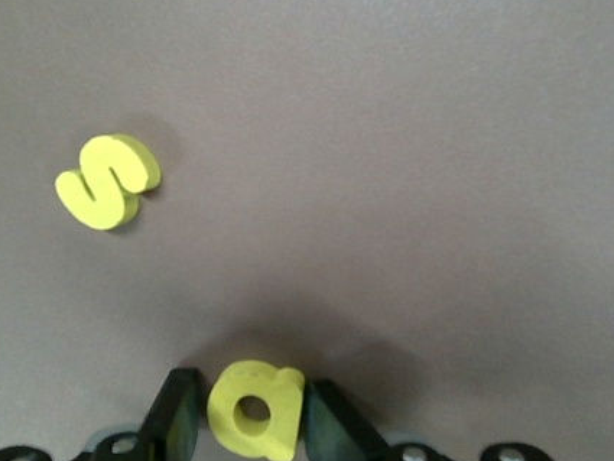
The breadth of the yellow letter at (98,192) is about 26 mm.
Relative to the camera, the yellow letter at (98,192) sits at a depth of 142 mm.
